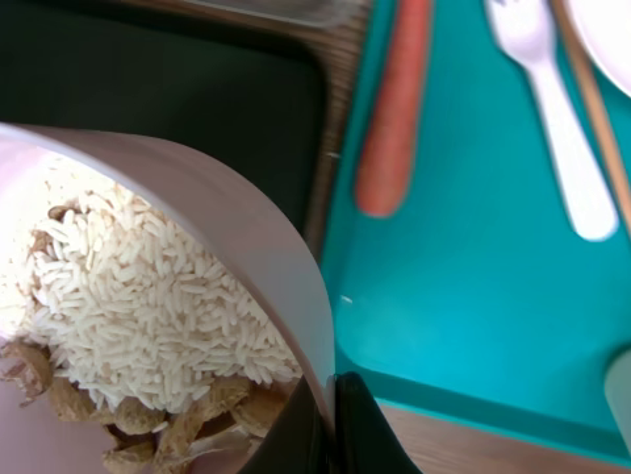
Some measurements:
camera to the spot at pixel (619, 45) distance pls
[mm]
Its depth is about 195 millimetres.

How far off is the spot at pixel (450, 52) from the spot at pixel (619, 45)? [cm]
7.8 centimetres or so.

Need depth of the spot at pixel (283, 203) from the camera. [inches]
Approximately 10.4 inches.

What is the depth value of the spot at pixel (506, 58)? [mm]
Close to 214 millimetres.

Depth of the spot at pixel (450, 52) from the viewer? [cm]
Maybe 21.9 centimetres.

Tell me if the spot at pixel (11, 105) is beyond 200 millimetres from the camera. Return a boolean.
true

